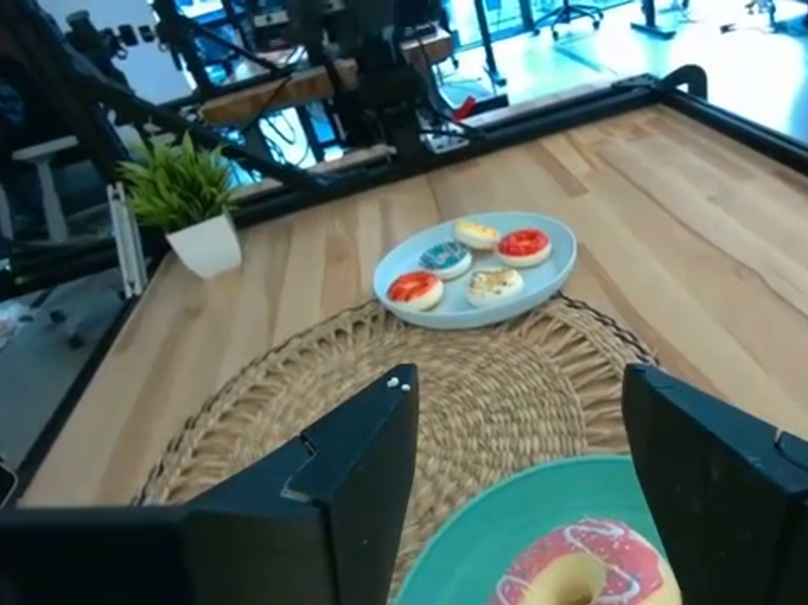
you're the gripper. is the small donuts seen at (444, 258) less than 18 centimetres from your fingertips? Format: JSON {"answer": false}
